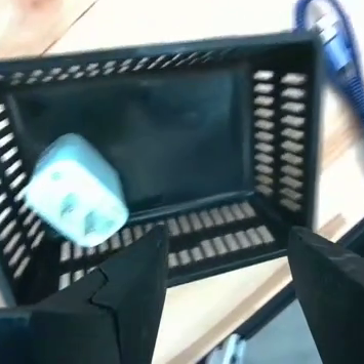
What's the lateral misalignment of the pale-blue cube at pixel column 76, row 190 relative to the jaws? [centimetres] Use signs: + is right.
-6.1

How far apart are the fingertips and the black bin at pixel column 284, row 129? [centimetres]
8.2

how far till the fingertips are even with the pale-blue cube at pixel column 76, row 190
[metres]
0.030

